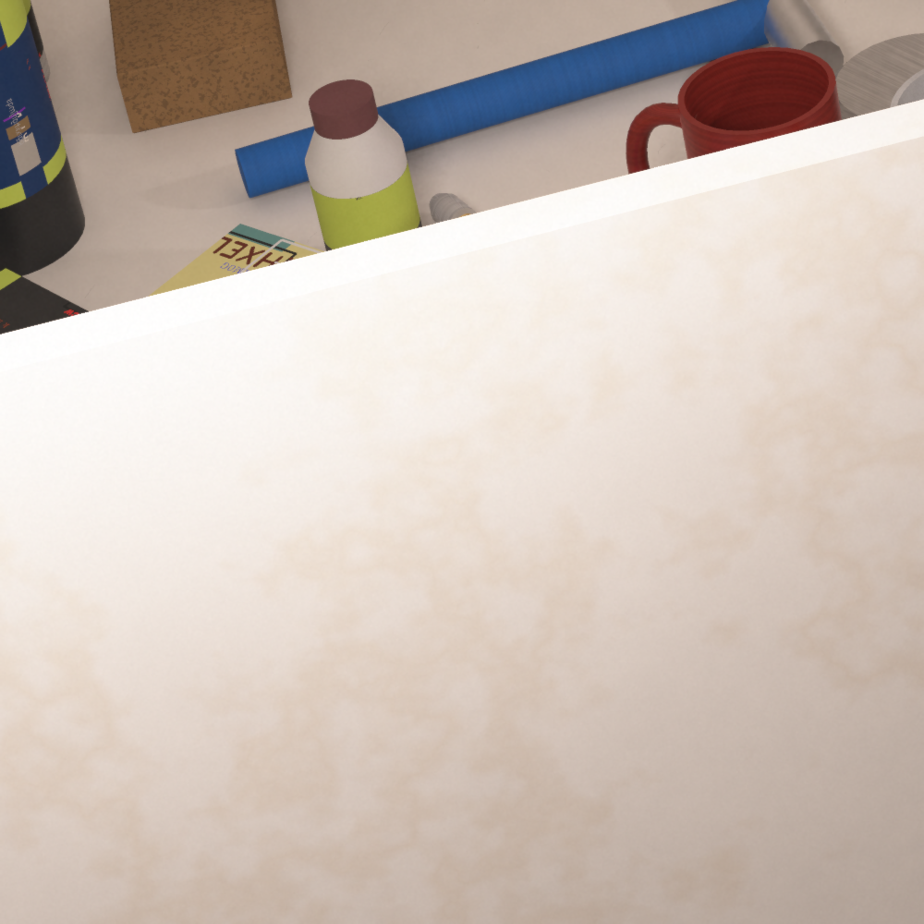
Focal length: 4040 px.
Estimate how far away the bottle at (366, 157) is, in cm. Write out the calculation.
Real span ≈ 4.6 cm
Edge pixels: (307, 172), (404, 148)
Apparent span = √((404 - 307)² + (172 - 148)²) = 100 px
Depth = focal length · real span / apparent span = 4040 · 4.6 / 100 = 185.8 cm
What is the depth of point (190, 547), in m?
1.271
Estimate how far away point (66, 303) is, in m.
1.885
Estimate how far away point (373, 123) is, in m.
1.843
